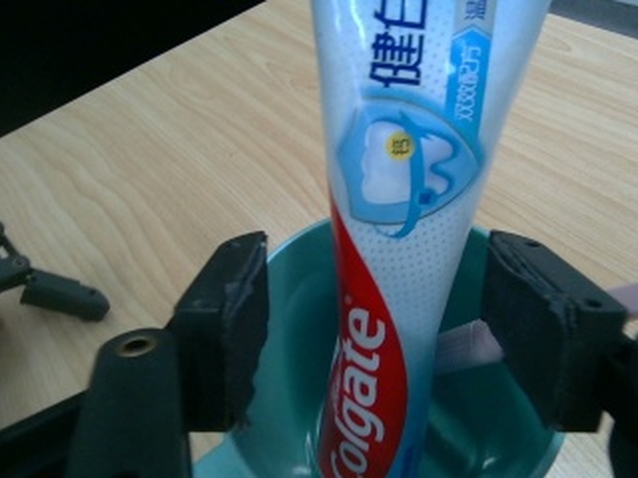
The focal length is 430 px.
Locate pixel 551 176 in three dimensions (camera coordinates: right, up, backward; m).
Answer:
(0.142, 0.038, -0.257)

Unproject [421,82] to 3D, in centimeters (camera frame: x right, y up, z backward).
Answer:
(1.8, 2.7, -7.5)

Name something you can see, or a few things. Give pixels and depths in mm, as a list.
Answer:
- teal cup (292, 299): 144 mm

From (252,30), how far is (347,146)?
1.281ft

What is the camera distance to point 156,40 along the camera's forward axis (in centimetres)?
53.9

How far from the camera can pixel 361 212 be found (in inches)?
3.72

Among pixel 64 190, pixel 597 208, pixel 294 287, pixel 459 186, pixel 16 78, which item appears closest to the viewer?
pixel 459 186

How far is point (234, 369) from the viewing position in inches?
2.96

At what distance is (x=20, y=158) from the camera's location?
0.360 meters

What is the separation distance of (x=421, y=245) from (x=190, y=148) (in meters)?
0.272

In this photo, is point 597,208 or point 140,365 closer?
point 140,365

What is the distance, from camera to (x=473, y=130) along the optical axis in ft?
0.273

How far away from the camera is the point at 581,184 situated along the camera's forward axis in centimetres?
24.9

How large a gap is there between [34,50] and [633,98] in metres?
0.568

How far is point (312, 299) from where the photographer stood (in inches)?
5.89

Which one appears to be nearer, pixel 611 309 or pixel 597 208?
pixel 611 309

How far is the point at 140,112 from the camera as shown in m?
0.371

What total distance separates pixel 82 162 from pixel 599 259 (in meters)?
0.358
